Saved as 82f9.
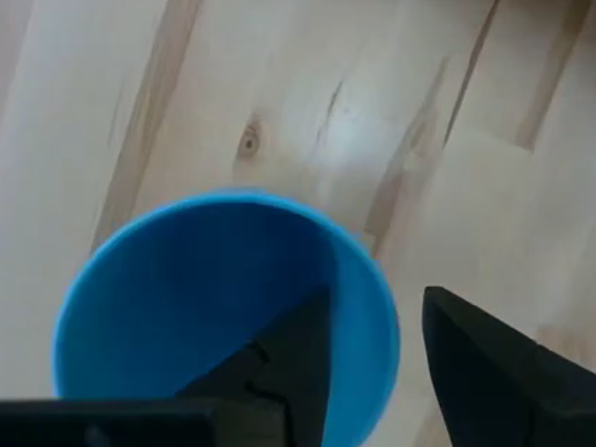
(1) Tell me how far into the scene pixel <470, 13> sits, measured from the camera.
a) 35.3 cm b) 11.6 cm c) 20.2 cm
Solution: c
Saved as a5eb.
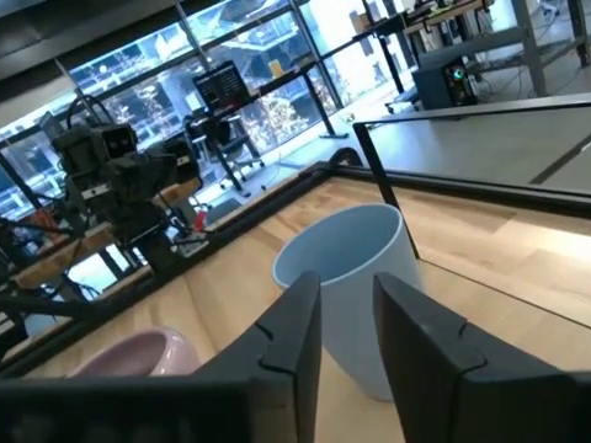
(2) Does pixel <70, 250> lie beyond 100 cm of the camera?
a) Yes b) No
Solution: a
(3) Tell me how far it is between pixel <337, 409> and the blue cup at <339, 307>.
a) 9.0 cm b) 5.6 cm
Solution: a
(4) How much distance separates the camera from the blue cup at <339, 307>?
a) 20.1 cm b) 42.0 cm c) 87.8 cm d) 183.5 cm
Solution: a
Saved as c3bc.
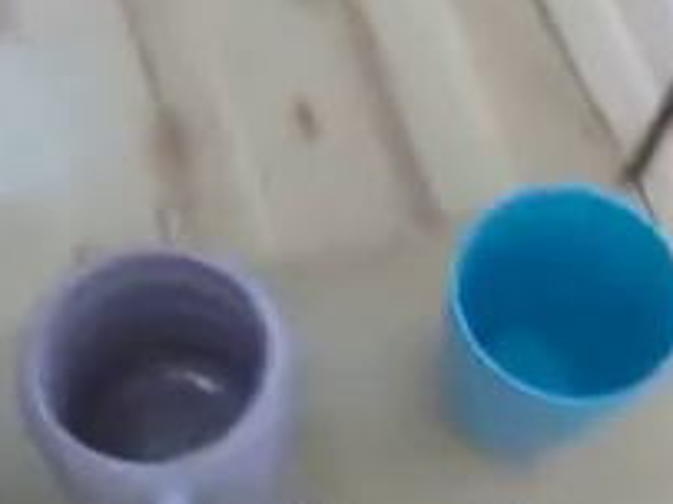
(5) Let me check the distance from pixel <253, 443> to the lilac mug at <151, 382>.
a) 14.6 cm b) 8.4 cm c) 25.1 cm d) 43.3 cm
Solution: b
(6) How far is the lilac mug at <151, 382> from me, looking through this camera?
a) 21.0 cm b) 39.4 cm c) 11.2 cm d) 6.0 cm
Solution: b
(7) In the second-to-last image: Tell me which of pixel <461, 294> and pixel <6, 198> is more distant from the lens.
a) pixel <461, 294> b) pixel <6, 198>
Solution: b
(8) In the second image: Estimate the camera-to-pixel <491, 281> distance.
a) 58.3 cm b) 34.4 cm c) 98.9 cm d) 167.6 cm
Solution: b
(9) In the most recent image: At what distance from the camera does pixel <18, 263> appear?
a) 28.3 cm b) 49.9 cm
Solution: b
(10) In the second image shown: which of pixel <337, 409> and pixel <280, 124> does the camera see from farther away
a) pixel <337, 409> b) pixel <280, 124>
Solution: b
